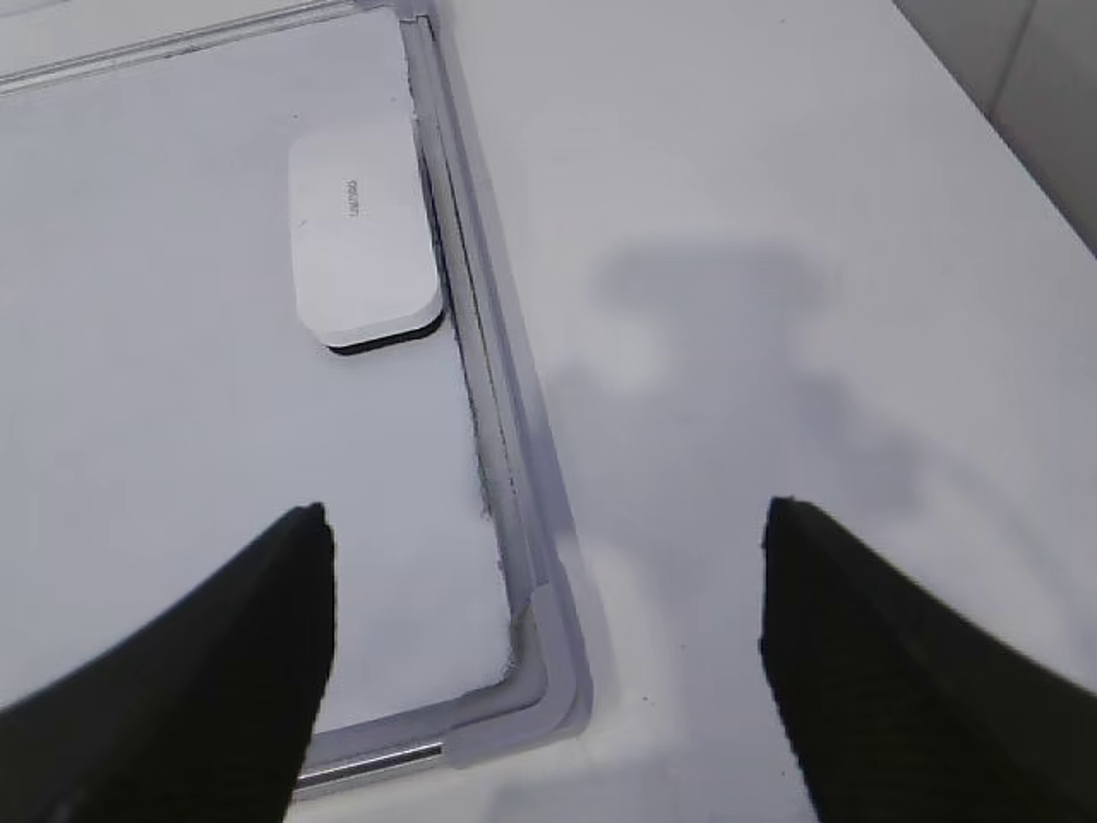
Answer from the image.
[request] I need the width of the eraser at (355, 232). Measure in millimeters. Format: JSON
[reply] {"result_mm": 63}
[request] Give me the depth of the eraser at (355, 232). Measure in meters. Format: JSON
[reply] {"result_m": 0.379}
